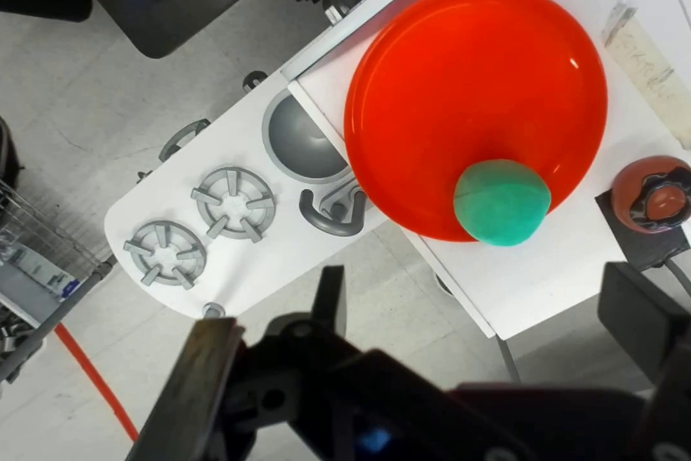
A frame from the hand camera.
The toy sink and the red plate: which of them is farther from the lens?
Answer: The toy sink.
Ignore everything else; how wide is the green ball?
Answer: 6.6 centimetres.
